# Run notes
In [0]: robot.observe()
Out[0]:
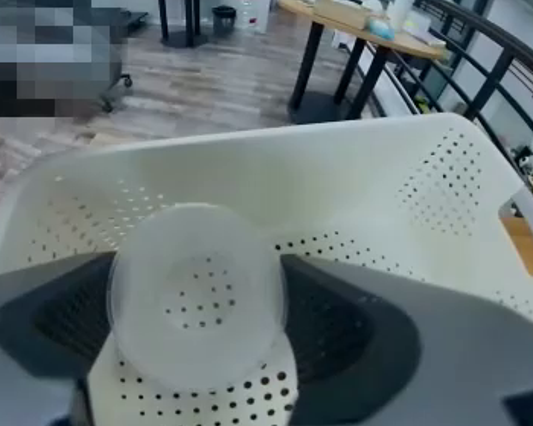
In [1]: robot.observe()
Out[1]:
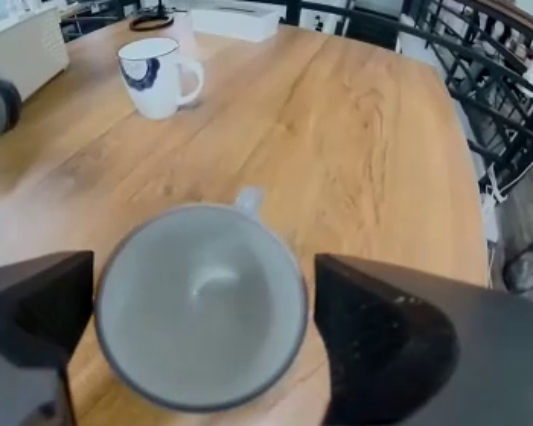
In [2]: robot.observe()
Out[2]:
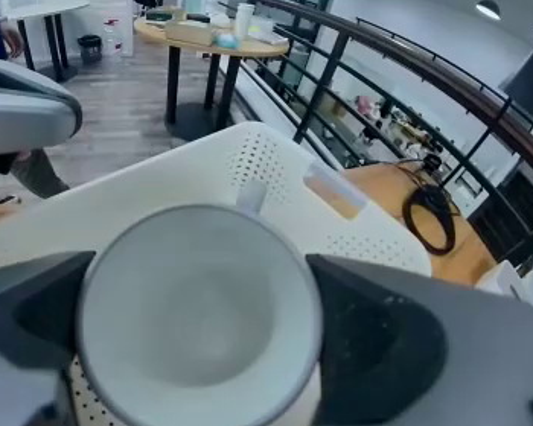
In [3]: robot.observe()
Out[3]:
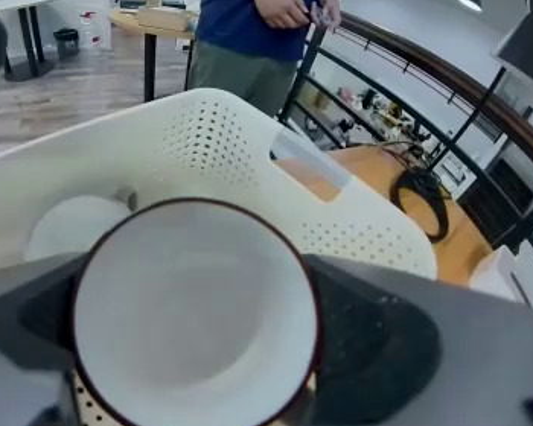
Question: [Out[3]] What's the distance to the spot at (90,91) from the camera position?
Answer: 130 cm.

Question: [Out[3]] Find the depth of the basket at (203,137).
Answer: 23 cm.

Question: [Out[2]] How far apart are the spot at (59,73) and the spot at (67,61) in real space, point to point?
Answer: 36 cm.

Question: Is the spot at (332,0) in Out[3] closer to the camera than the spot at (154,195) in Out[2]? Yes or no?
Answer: No.

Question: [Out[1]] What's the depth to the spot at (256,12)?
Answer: 41 cm.

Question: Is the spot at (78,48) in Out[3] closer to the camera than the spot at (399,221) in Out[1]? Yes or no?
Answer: No.

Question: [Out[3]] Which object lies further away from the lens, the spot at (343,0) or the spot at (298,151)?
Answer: The spot at (343,0).

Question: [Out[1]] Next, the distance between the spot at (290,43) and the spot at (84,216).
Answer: 53 cm.

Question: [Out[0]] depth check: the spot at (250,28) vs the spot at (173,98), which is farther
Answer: The spot at (250,28).

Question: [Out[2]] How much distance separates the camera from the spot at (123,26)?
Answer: 163 cm.

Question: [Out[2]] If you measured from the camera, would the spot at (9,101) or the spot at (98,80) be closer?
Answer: The spot at (9,101).

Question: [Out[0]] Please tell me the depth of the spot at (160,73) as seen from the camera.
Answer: 150 cm.

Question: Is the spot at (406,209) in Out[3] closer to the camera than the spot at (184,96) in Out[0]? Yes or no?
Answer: Yes.

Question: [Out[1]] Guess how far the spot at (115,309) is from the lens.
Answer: 7 cm.

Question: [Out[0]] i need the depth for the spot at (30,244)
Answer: 8 cm.

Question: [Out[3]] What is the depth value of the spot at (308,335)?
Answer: 9 cm.

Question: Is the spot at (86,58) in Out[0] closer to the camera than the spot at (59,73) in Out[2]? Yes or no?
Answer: Yes.

